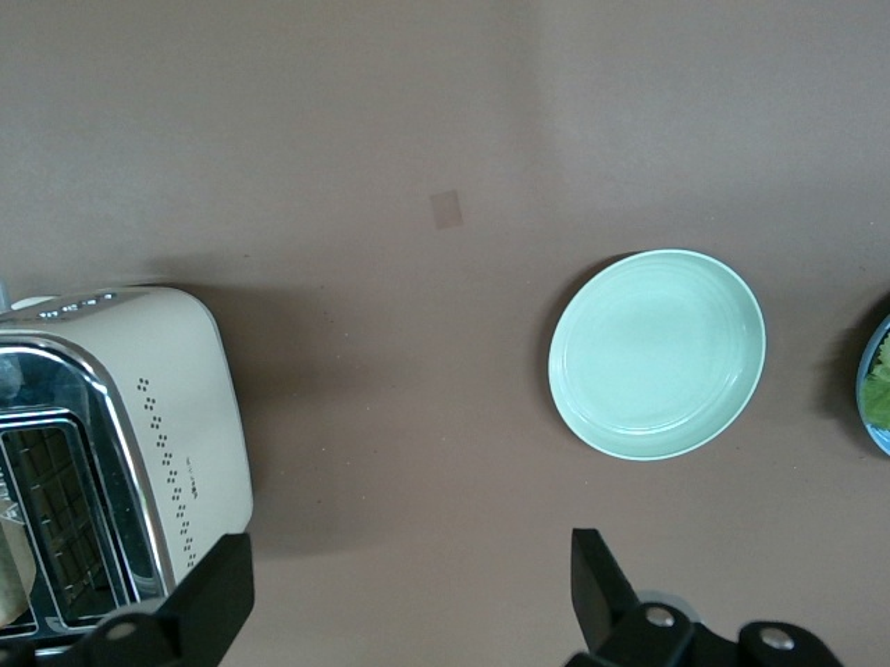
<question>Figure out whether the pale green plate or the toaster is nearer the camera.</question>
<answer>toaster</answer>
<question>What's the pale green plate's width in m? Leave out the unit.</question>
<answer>0.198</answer>
